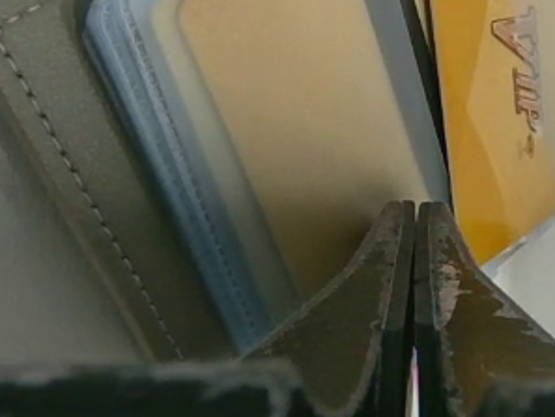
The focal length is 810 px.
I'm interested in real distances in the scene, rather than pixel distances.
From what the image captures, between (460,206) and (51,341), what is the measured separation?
0.260 ft

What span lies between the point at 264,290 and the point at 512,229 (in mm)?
66

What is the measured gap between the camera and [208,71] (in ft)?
0.38

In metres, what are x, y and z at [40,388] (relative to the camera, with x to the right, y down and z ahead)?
(-0.009, 0.007, 0.036)

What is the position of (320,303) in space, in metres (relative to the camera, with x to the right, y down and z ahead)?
(0.005, 0.011, 0.097)

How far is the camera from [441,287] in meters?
0.10

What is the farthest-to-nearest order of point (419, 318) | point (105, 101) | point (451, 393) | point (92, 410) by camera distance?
point (105, 101), point (419, 318), point (451, 393), point (92, 410)

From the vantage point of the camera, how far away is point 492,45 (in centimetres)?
15.6

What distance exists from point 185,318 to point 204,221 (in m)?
0.02

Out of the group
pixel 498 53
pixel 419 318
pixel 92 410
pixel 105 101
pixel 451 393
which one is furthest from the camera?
pixel 498 53

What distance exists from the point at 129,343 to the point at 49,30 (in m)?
0.05

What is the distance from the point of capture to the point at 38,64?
107 mm

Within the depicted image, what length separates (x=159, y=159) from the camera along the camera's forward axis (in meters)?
0.12

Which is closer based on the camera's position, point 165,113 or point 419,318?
point 419,318

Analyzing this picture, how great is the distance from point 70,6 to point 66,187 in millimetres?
24

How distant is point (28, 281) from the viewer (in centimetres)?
11.7

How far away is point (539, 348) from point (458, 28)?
0.276ft

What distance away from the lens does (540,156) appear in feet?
0.57

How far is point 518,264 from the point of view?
0.19 meters

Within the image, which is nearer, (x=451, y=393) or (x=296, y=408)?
(x=296, y=408)

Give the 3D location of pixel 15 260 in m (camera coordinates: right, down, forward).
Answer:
(-0.034, 0.006, 0.116)

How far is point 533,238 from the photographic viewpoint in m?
0.19
